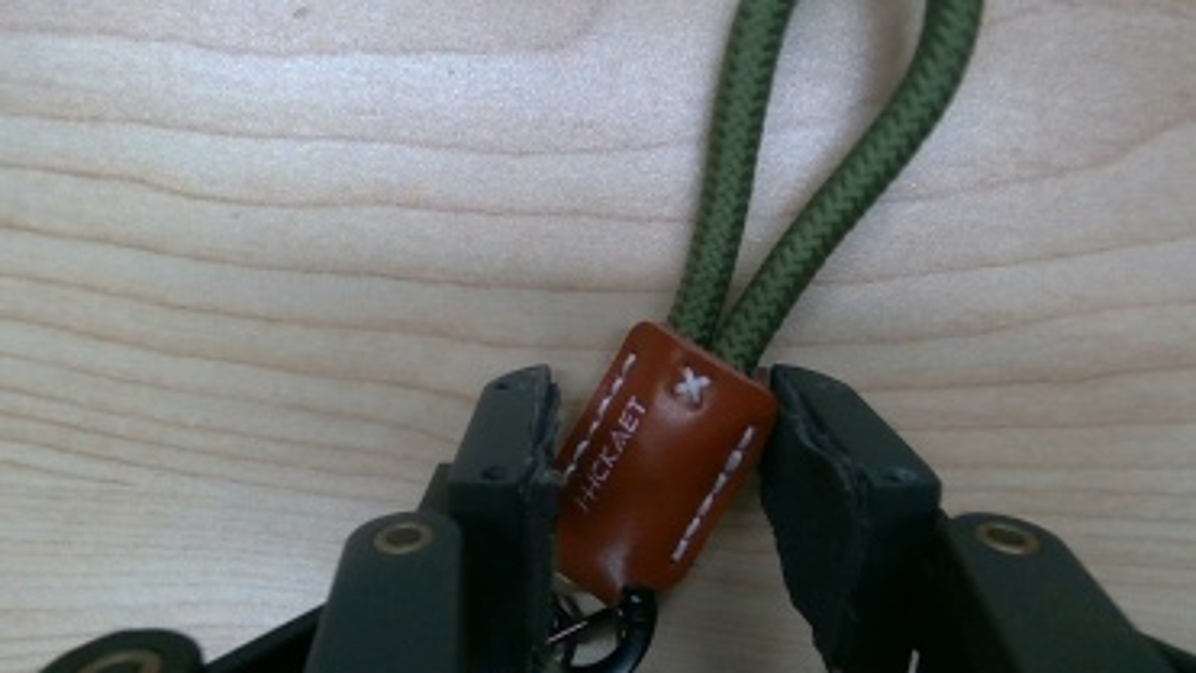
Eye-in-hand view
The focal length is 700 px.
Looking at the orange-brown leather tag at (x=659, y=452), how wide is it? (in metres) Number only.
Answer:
0.020
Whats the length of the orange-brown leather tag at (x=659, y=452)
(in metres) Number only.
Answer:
0.032
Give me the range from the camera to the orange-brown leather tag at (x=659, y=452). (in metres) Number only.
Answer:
0.083
